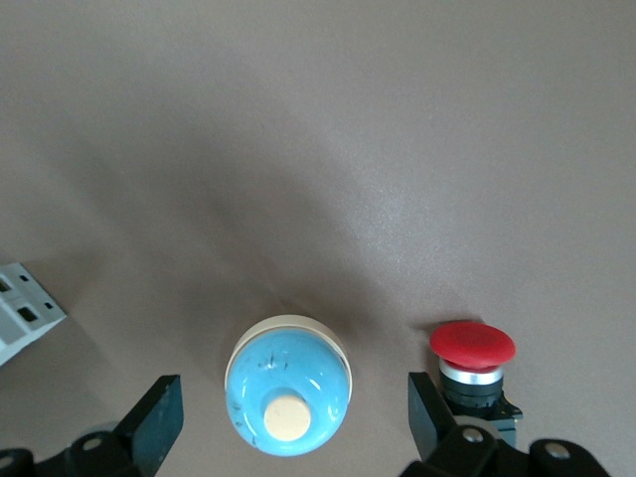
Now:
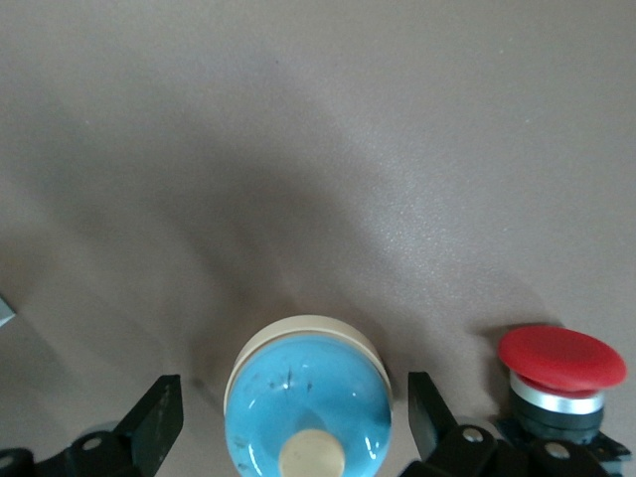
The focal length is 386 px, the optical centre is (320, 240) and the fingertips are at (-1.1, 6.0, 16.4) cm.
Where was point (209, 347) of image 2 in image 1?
[215, 338]
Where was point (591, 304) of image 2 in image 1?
[503, 304]
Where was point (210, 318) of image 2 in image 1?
[215, 317]
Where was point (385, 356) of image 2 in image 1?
[346, 345]
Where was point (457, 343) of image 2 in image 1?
[402, 336]
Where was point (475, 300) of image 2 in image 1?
[416, 302]
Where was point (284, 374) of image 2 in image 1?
[268, 358]
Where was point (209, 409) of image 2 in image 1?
[213, 388]
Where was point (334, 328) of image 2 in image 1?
[307, 324]
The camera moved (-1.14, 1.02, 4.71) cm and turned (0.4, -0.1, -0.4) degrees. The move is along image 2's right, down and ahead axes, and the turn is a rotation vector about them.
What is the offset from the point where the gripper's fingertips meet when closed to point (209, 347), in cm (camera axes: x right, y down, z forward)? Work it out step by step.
Same point in image 1: (215, 338)
Lens distortion: small
Without the rotation = (215, 338) rotated by (-0.4, 0.1, 0.4) degrees = (215, 340)
Shift in y = 340 - 347 = -7 px, too small to triangulate
Depth by eye: about 15.0 cm
Right of the camera = (x - centre x) * depth / focal length = (209 - 320) * 15.0 / 386 = -4.3 cm
Down from the camera = (y - centre y) * depth / focal length = (347 - 240) * 15.0 / 386 = 4.2 cm
Offset = (right, down, depth) - fingertips = (-4.3, 4.2, 15.0) - (-1.1, 6.0, 16.4) = (-3.2, -1.8, -1.4) cm
Would the fingertips close on that exact spot? no
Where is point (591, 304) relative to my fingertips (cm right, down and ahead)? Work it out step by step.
Same point in image 1: (503, 304)
Lens distortion: small
Without the rotation = (503, 304) rotated by (-0.4, 0.1, 0.4) degrees = (504, 308)
Shift in x = 504 - 591 = -87 px
Pixels from centre = 504 - 320 = 184 px
Depth = (focal length * move right - pixels from centre * move ahead) / shift = (386 * (-1.14) - 184 * 4.71) / (-87) = (-440.04 - 866.64) / (-87) = -1306.68 / (-87) = 15.0 cm
Right of the camera: about 10.7 cm
Down from the camera: about 2.6 cm
Offset = (right, down, depth) - fingertips = (10.7, 2.6, 15.0) - (-1.1, 6.0, 16.4) = (11.8, -3.4, -1.4) cm
Would the fingertips close on that exact spot? no
